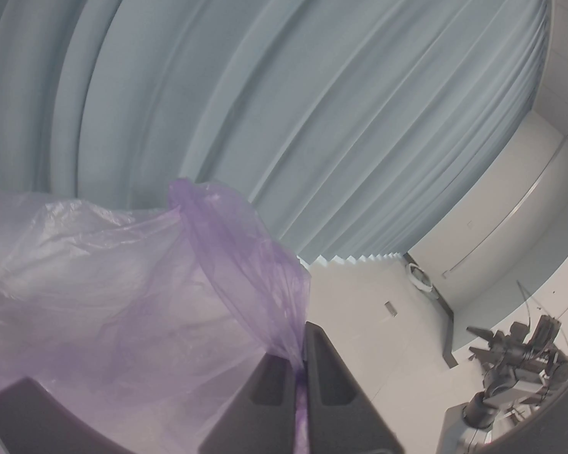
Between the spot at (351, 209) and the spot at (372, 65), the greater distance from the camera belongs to the spot at (351, 209).
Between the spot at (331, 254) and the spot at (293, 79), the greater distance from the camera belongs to the spot at (331, 254).
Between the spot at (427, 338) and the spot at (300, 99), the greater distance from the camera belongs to the spot at (427, 338).
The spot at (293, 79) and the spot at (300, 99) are 44 millimetres apart.
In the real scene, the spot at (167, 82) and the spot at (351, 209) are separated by 780 millimetres, point to point.
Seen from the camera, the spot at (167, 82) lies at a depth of 287 millimetres.
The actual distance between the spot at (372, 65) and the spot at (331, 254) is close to 1007 millimetres.
